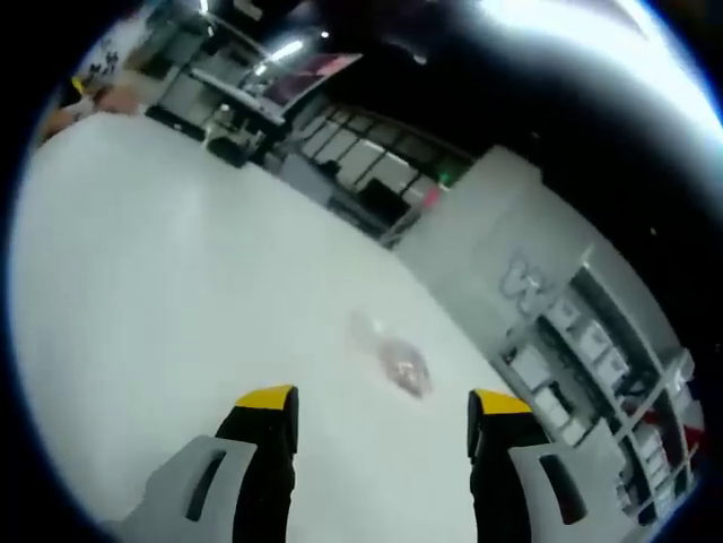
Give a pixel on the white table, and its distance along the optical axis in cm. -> (170, 282), 12.1 cm
